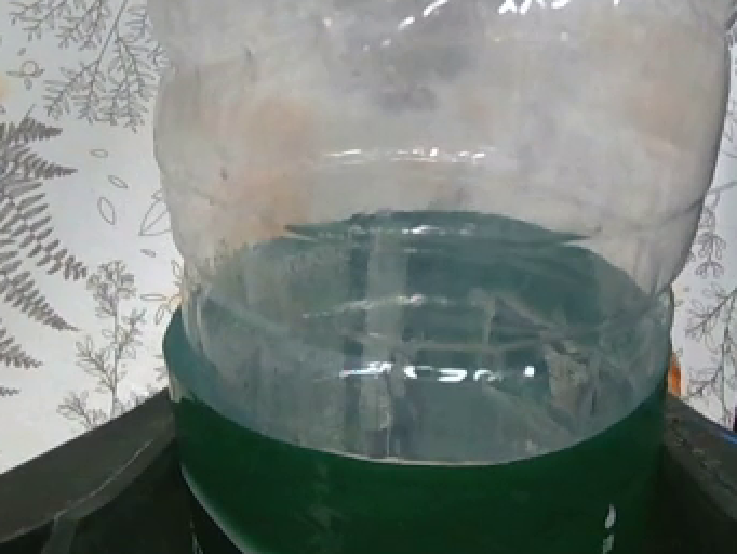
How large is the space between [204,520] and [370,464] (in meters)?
0.026

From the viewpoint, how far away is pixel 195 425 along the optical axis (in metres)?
0.093

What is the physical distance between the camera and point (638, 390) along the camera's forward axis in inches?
3.51

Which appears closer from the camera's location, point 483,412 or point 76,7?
point 483,412

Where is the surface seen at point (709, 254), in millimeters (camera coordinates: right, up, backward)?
(167, 11, -403)

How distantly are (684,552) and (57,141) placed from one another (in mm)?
325

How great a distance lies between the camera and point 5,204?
344 mm

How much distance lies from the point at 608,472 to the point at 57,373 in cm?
27.8

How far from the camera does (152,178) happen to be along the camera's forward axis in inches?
14.16

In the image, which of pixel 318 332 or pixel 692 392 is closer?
pixel 318 332

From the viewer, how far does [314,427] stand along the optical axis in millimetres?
84

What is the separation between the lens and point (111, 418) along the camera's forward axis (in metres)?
0.325

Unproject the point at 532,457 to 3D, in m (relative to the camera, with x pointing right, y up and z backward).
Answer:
(0.016, -0.017, -0.081)

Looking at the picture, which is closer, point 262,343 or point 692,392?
point 262,343

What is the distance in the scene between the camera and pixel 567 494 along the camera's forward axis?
84 millimetres

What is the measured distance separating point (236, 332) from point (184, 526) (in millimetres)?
30

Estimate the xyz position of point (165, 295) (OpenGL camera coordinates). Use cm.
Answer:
(-8.0, -0.7, -34.4)

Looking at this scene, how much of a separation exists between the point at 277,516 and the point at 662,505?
0.146 ft

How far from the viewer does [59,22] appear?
376 millimetres

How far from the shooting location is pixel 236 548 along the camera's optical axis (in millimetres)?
91

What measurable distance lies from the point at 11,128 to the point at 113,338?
0.099 m
